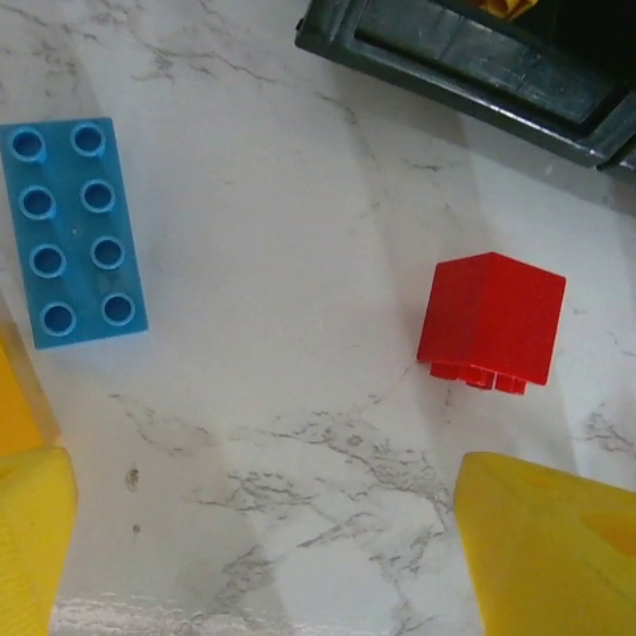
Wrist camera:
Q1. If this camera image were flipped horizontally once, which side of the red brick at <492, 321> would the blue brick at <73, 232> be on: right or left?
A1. Right.

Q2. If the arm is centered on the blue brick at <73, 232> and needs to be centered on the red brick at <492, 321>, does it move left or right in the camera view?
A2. Right.

